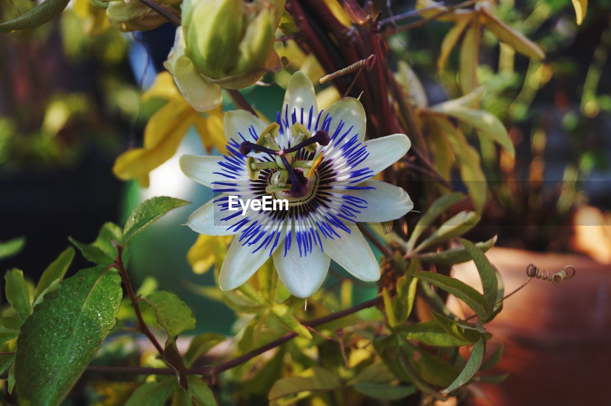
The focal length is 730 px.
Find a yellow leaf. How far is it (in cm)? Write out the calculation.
Location: (156, 142)
Edge pixels: (123, 180), (187, 105)
Span in the image = √((187 − 123)² + (180 − 105)²) = 99 px
Real span ≈ 3.7 cm
Depth = focal length × real span ÷ span in the image = 730 × 3.7 ÷ 99 = 27.3 cm
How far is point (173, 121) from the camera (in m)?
0.276
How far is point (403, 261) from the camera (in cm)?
23.4
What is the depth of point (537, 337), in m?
0.330
